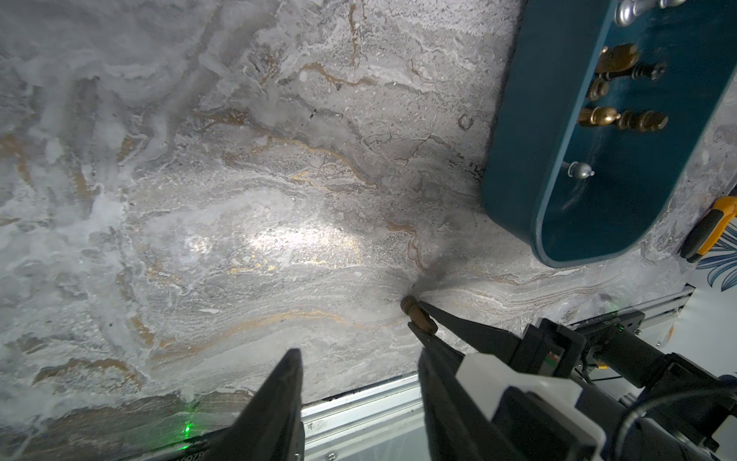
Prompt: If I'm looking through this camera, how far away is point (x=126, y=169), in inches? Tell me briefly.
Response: Relative to the camera, point (x=126, y=169) sits at a depth of 5.2 in.

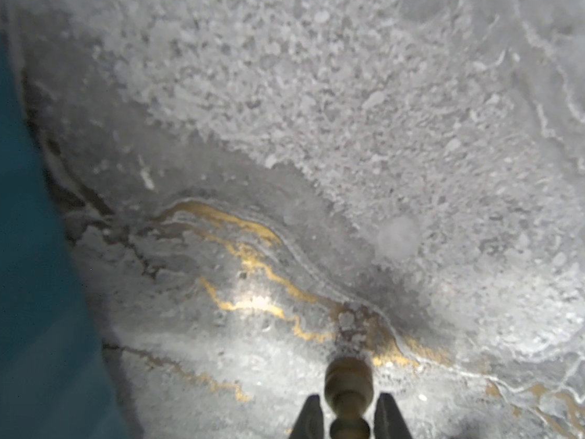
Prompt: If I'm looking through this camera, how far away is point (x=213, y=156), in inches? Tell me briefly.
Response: Relative to the camera, point (x=213, y=156) sits at a depth of 3.6 in.

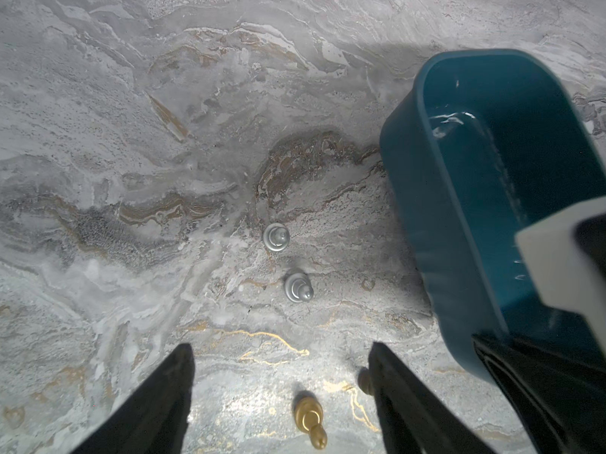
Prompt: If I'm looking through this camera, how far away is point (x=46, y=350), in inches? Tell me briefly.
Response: Relative to the camera, point (x=46, y=350) sits at a depth of 7.3 in.

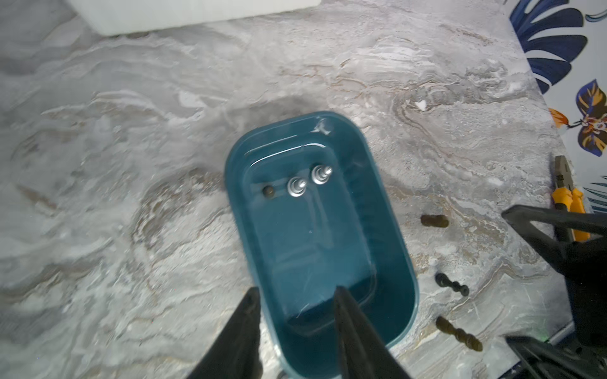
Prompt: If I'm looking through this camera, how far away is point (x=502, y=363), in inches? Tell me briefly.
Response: Relative to the camera, point (x=502, y=363) sits at a depth of 12.2 in.

